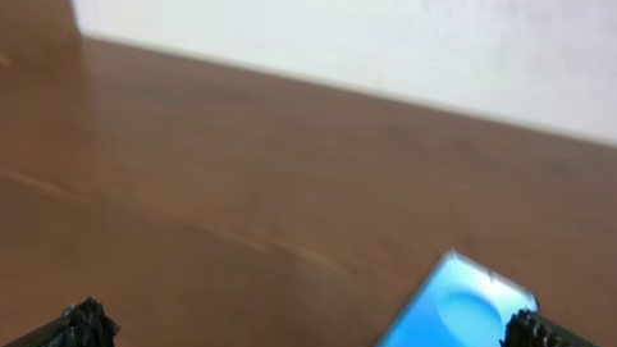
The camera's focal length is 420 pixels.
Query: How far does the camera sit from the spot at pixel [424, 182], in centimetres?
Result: It's roughly 43.0 cm from the lens.
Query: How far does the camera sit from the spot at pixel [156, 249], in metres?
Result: Estimated at 0.316 m.
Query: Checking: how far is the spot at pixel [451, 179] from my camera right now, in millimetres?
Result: About 438 mm from the camera.
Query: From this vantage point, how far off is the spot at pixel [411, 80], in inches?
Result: The depth is 22.9 in.
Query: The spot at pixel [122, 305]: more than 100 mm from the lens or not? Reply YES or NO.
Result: YES
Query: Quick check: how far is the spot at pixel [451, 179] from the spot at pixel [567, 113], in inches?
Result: That's roughly 9.4 in.
